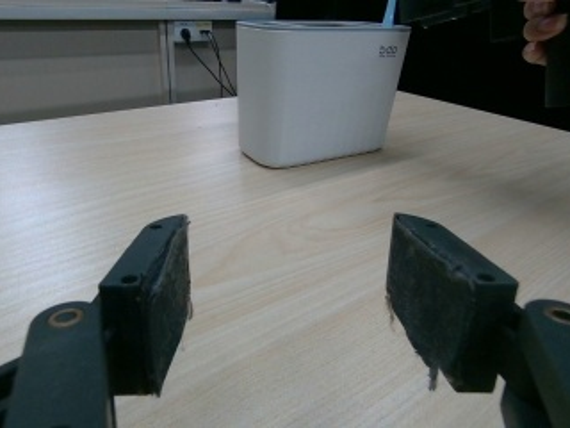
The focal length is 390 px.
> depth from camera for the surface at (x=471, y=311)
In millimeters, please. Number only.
72
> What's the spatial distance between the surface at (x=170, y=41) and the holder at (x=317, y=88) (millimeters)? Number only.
1442
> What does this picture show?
A gripper's two dark jaws are held over a light wood-grain table with a white container on it, and part of a hand is visible at the upper right.
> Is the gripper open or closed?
Open
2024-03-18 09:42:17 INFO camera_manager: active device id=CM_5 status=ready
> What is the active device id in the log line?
CM_5
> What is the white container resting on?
The wood-grain table
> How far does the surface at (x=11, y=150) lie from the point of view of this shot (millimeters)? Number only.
337
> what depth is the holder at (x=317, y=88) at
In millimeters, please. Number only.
314
